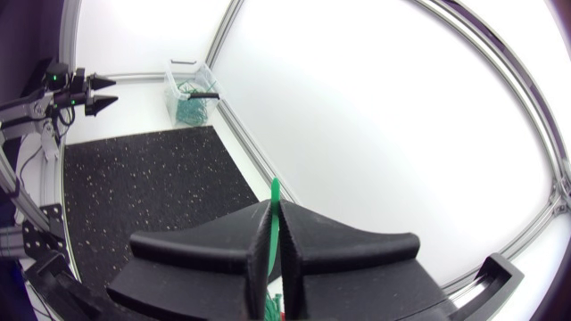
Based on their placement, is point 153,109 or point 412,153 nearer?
point 412,153

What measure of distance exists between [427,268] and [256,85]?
0.873m

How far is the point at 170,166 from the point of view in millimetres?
562

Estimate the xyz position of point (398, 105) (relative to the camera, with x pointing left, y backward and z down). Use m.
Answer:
(-0.300, -0.430, -0.111)

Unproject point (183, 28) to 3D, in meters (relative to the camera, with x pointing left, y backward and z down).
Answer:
(0.418, -0.717, -0.543)

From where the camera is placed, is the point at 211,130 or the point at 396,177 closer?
the point at 396,177

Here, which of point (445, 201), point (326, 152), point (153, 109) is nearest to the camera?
point (445, 201)

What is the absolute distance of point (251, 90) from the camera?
79.0cm

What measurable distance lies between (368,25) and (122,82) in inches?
38.39

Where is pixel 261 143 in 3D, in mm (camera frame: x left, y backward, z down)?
(59, -788, -28)

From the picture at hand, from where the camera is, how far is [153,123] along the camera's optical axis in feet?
2.130

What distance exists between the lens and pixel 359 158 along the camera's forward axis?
529mm

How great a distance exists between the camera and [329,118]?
1.884 ft

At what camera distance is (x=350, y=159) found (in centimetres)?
54.8

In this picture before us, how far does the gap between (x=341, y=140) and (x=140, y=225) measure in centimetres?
58.8

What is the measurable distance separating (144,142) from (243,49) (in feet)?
1.797

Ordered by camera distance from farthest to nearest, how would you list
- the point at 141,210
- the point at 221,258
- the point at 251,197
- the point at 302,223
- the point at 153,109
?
the point at 153,109
the point at 251,197
the point at 141,210
the point at 302,223
the point at 221,258

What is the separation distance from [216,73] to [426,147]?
37.59 inches

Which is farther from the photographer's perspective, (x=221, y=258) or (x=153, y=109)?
(x=153, y=109)

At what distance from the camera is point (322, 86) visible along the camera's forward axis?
1.873ft

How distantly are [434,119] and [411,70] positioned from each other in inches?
5.14

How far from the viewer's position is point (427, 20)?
31.7cm

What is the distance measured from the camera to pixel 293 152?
0.688 m
